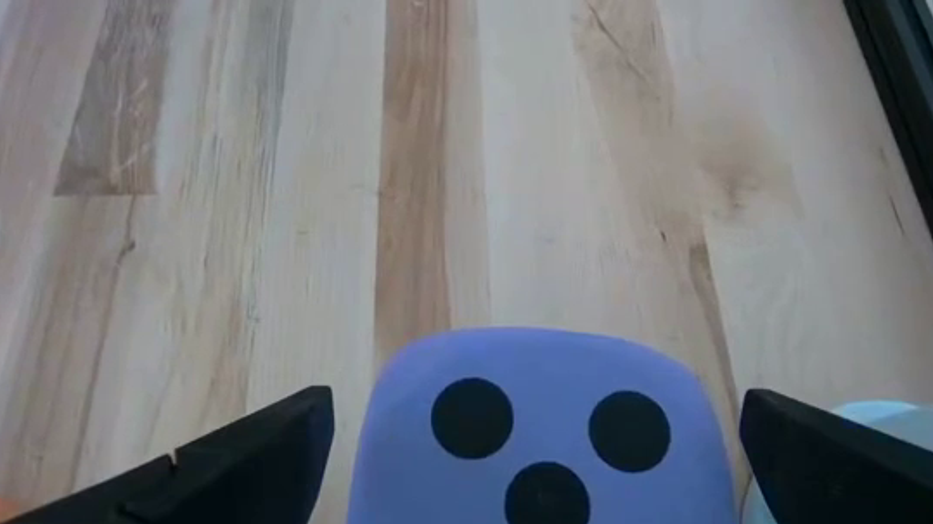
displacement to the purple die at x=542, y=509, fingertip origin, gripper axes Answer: The move is 0.0 centimetres to the right, 2.0 centimetres down and 0.5 centimetres back.
